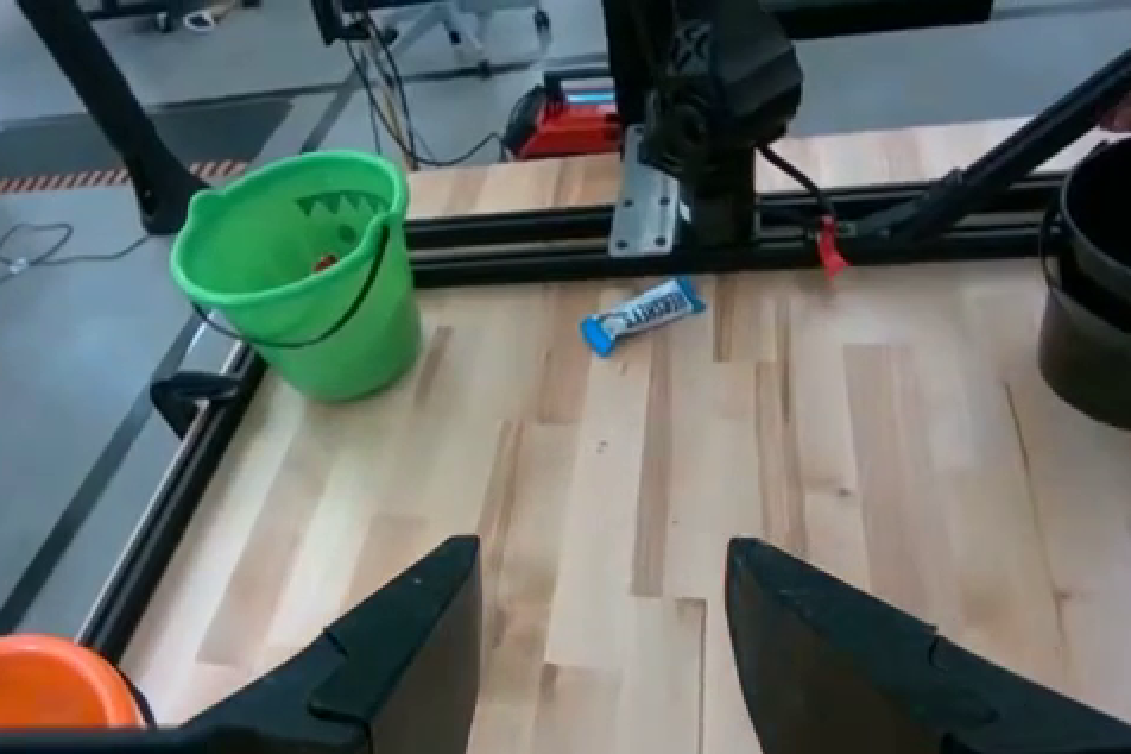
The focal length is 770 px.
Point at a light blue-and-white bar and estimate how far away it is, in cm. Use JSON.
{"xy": [642, 310], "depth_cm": 56.9}
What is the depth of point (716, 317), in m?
0.569
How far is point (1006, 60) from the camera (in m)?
2.191
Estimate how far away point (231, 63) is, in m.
3.283
